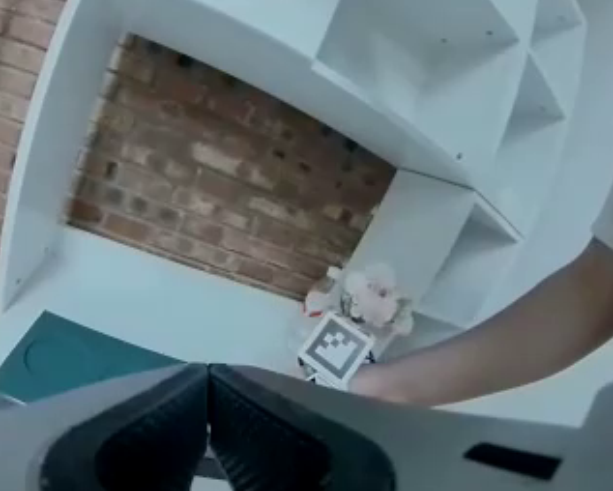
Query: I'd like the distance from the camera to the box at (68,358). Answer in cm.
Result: 26.2
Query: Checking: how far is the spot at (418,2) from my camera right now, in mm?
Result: 522
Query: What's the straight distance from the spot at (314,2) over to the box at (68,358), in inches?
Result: 20.8
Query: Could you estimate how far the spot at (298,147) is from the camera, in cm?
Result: 70.3
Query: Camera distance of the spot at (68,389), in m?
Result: 0.230
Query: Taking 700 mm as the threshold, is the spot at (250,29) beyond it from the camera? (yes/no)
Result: no
